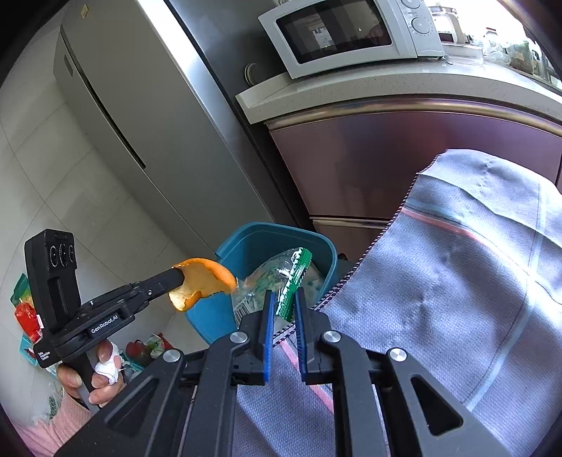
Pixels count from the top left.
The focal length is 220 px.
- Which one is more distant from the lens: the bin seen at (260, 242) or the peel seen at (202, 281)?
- The bin is further away.
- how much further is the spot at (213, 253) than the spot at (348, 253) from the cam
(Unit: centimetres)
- The spot at (213, 253) sits 37.8 centimetres further back.
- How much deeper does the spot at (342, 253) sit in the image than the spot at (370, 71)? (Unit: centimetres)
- 38.4 centimetres farther.
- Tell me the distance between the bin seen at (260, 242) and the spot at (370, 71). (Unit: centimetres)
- Just about 41.6 centimetres.
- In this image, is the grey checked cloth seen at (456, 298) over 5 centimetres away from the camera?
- yes
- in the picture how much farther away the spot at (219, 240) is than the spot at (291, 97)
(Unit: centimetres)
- Roughly 54.0 centimetres.
